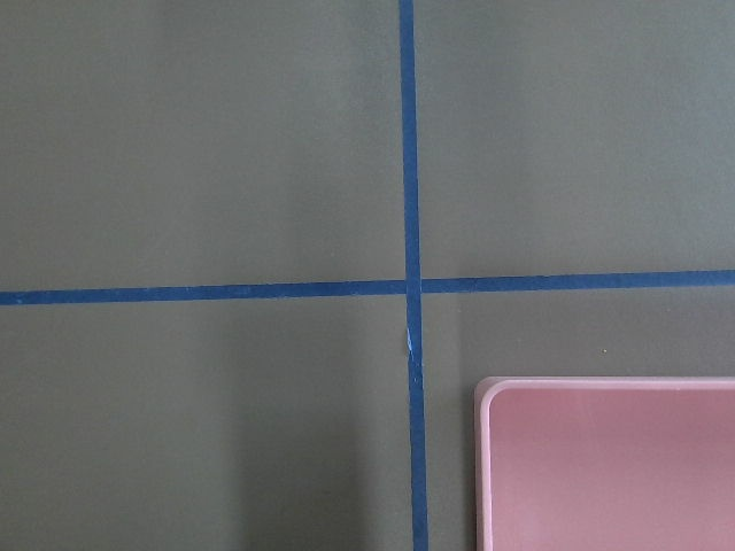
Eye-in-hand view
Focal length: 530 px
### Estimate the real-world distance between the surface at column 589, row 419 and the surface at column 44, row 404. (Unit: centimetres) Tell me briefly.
It comes to 38 cm.

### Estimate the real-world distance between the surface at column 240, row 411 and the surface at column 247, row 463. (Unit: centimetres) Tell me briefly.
It comes to 4 cm.

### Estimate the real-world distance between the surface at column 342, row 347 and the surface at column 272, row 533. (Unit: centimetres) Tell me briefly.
It comes to 14 cm.

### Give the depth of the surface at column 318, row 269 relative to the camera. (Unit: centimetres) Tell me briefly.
The surface at column 318, row 269 sits about 38 cm away.

